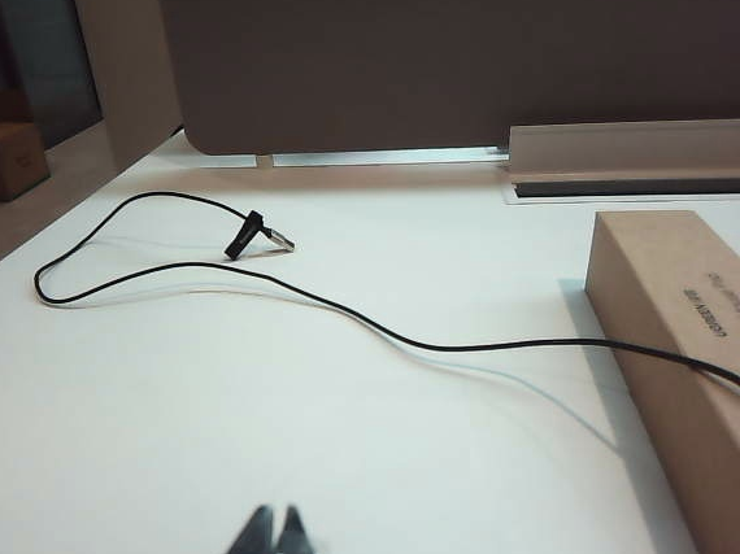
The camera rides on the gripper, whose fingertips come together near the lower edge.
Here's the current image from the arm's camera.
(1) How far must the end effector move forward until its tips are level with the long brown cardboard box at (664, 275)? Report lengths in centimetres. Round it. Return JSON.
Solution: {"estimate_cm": 24}
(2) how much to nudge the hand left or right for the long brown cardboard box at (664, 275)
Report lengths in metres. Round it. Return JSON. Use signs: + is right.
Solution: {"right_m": 0.19}
